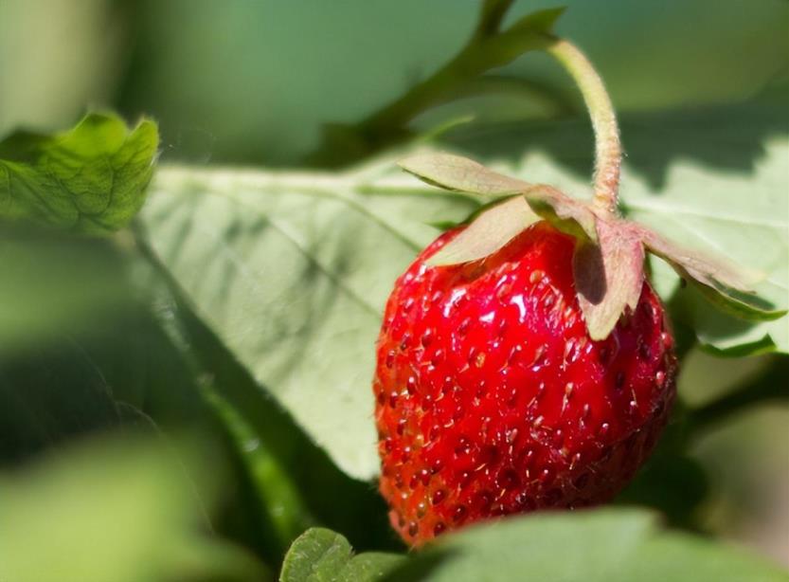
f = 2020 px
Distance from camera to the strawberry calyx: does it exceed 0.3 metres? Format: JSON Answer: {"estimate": false}
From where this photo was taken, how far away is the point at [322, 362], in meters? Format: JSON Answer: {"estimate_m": 0.200}
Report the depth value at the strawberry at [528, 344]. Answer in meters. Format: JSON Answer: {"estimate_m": 0.176}
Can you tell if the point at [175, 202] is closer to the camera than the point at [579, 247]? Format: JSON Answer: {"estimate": false}
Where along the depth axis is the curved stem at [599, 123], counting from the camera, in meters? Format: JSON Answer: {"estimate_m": 0.189}
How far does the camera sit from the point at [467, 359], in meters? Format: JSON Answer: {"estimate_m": 0.178}
